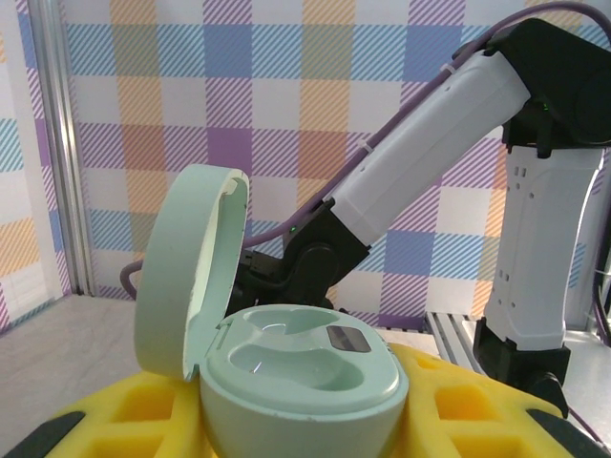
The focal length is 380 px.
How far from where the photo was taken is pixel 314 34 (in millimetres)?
639

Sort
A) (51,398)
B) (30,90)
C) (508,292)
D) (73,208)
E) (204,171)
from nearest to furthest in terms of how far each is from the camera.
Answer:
(204,171) → (508,292) → (51,398) → (30,90) → (73,208)

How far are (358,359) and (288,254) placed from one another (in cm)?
24.9

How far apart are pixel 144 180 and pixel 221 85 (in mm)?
247

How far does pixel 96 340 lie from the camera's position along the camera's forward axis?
60.9 cm

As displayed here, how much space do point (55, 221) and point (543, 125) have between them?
83.5 cm

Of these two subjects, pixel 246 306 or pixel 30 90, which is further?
pixel 30 90

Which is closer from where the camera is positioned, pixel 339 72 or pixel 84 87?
pixel 339 72

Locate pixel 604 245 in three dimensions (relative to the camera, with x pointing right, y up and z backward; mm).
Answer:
(522, -26, -636)

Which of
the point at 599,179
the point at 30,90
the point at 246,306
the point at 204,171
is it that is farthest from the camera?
the point at 30,90

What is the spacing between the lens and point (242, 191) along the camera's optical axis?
0.093 metres

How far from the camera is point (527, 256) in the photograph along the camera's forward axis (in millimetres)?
337

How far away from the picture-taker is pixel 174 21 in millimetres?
663

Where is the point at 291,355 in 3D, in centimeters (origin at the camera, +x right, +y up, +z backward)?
(-0.2, -2.4, -7.1)

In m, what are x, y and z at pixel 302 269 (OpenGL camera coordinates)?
(0.002, -0.032, -0.306)

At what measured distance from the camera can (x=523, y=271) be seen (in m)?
0.342

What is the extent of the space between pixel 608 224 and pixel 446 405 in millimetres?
749

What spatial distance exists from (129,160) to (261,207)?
282 millimetres

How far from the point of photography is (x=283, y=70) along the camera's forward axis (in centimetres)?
66.1

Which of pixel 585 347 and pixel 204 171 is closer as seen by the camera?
pixel 204 171

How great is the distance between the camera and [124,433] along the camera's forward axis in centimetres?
5.5

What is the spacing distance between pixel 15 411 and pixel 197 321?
0.530 meters

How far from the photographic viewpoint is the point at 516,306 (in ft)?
1.164
